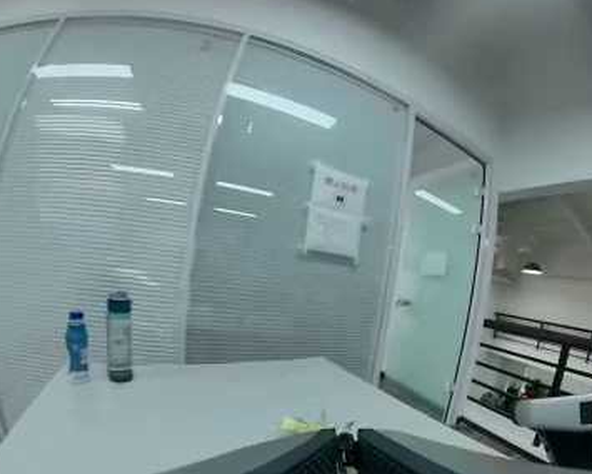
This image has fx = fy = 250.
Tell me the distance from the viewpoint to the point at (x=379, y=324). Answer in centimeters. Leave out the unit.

139.0

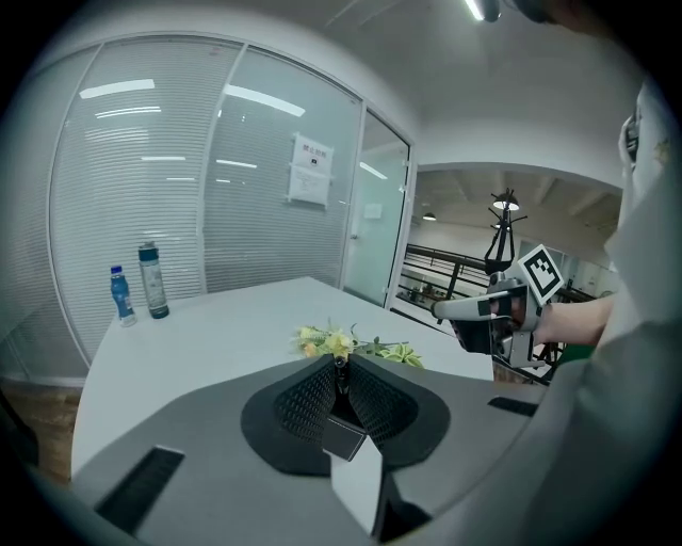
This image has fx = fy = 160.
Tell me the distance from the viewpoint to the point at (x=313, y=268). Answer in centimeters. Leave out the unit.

130.0

